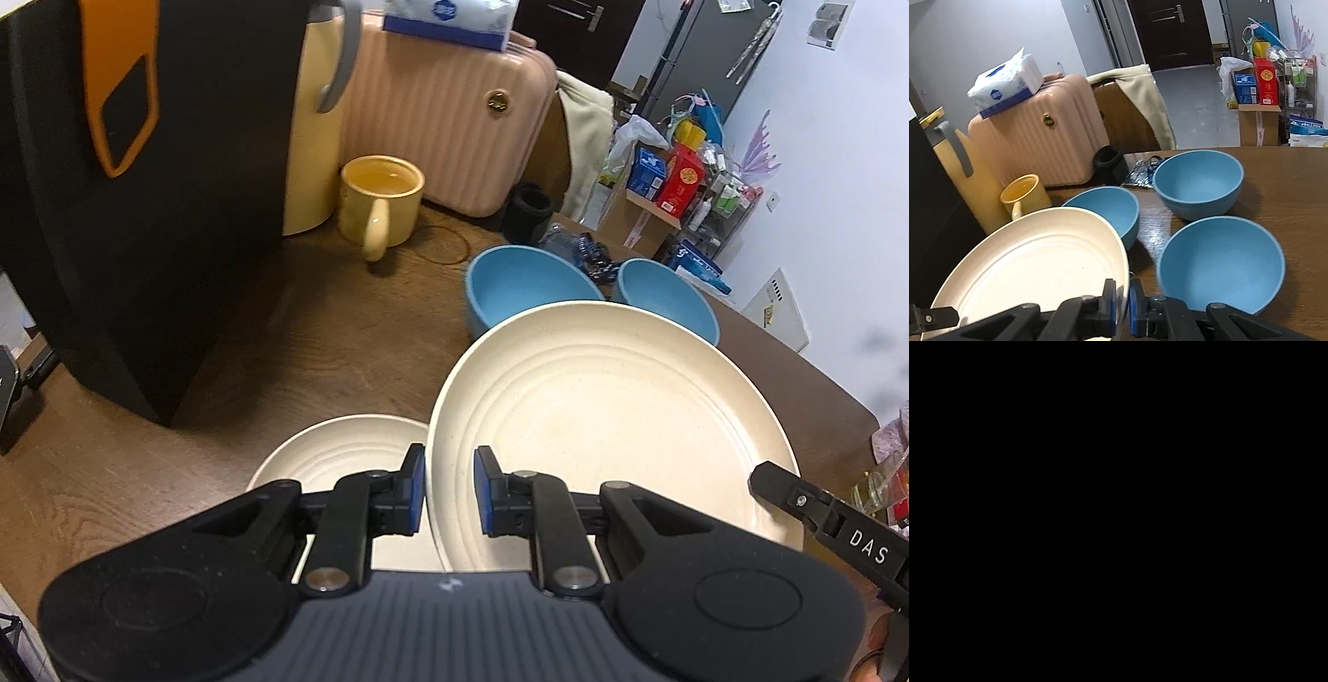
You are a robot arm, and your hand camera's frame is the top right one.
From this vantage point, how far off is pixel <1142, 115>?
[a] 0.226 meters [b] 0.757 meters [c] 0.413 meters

[b] 0.757 meters

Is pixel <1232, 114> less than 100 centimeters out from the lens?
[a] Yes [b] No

[b] No

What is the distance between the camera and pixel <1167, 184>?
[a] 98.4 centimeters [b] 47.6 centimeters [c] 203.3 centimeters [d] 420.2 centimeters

[b] 47.6 centimeters

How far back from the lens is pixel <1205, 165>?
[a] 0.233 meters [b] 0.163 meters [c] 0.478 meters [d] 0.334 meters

[c] 0.478 meters

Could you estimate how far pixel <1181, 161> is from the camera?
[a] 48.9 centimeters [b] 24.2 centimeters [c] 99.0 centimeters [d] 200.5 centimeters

[a] 48.9 centimeters

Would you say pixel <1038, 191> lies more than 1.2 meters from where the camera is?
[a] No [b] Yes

[a] No

